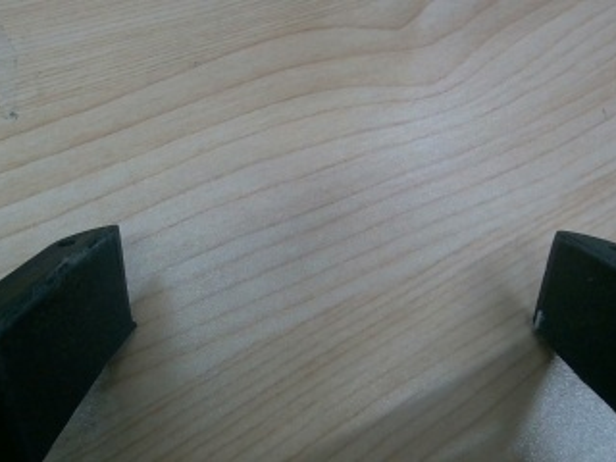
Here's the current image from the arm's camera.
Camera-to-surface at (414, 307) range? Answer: From the viewpoint of this photo, the surface at (414, 307) is 9.8 centimetres away.
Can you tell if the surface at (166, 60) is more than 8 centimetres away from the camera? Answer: yep
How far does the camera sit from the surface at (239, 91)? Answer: From where the picture was taken, the surface at (239, 91) is about 12.3 centimetres away.
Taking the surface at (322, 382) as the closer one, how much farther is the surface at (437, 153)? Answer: The camera's distance to the surface at (437, 153) is greater than its distance to the surface at (322, 382) by 2.6 centimetres.
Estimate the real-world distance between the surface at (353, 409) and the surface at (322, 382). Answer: The surface at (353, 409) and the surface at (322, 382) sit about 0.8 centimetres from each other.
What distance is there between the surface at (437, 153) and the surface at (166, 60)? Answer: The straight-line distance between the surface at (437, 153) and the surface at (166, 60) is 8.6 centimetres.
